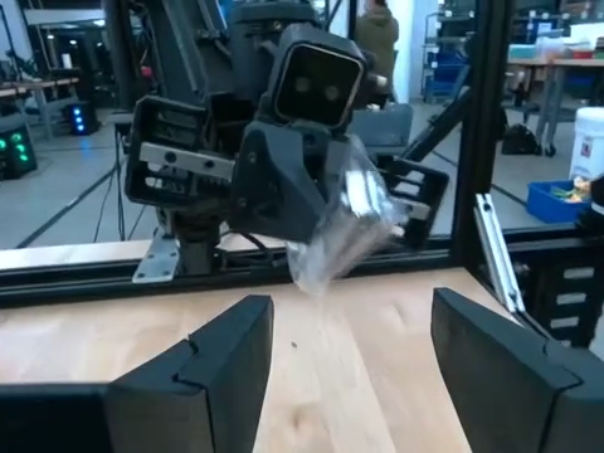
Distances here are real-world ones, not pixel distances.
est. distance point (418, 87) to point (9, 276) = 5.56 m.
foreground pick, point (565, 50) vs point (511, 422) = Point (511, 422).
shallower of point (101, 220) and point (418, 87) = Point (101, 220).
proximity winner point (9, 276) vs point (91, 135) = Point (9, 276).
